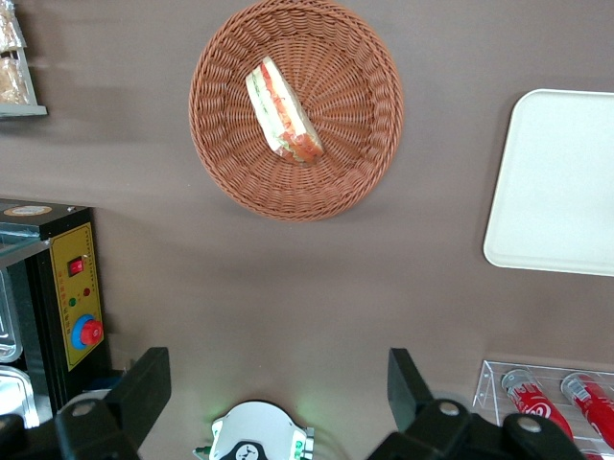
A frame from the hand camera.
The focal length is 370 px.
**What move in the gripper's own frame would carry the fingertips to the sandwich near (280, 110)? Reply in plain English.**
To land the fingertips on the sandwich near (280, 110), translate the gripper 0.022 m to the left, 0.156 m up and 0.335 m forward.

